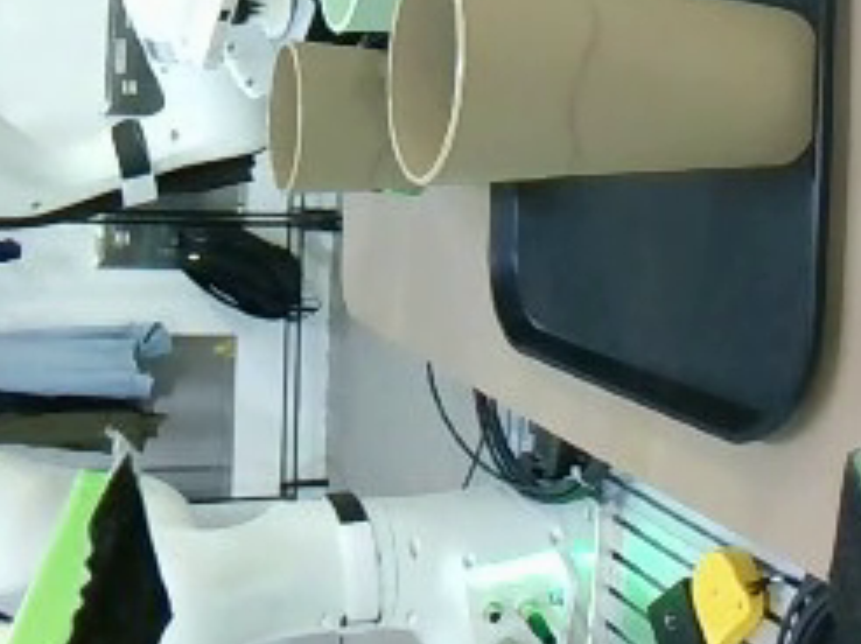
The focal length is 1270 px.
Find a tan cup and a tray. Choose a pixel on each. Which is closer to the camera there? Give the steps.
Tan cup: at (537, 71), depth ~ 43.4 cm
Tray: at (666, 288), depth ~ 60.6 cm
Comparison: 43.4 < 60.6
Closer: tan cup
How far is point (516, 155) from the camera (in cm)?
44.7
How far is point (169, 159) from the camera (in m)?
0.899
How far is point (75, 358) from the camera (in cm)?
395.1
